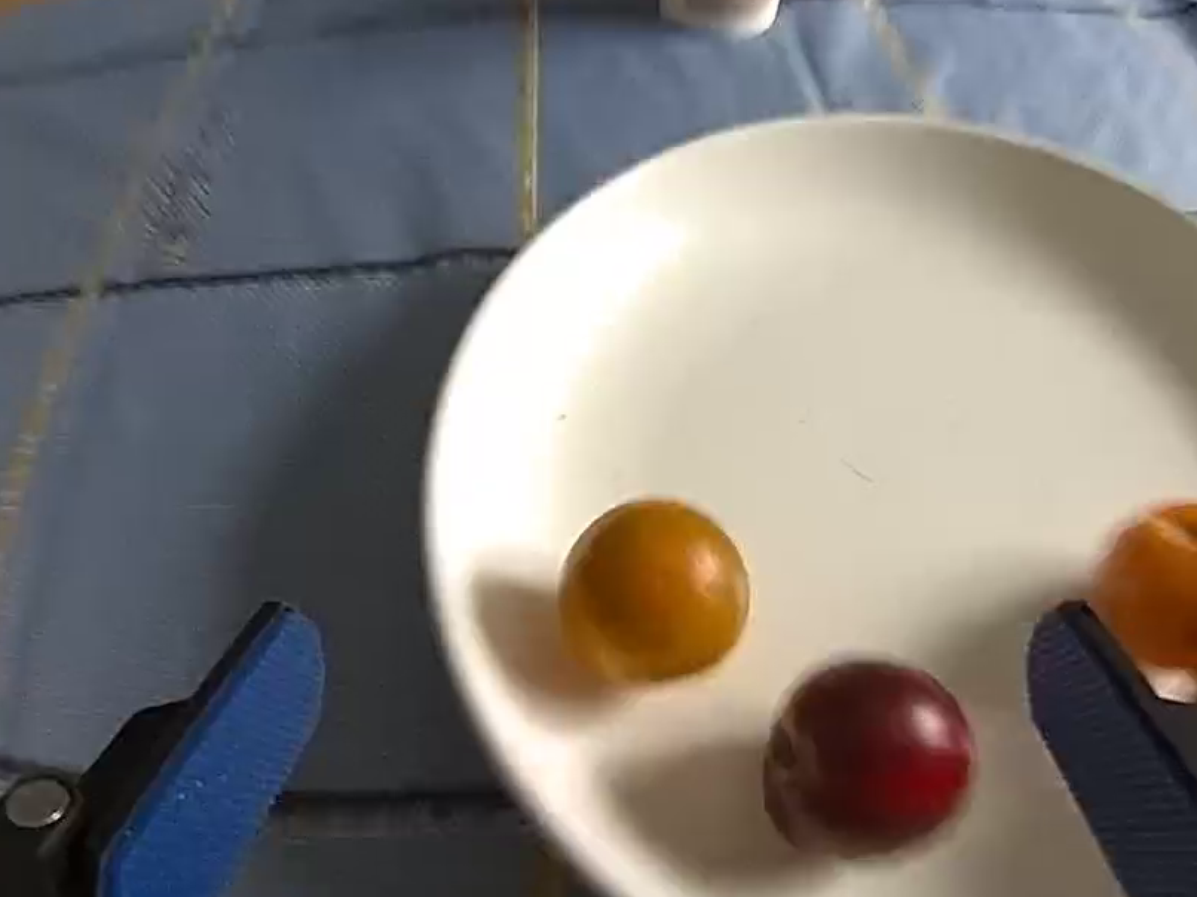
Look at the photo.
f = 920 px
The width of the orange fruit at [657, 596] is four centimetres.
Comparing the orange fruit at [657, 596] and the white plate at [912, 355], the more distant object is the white plate.
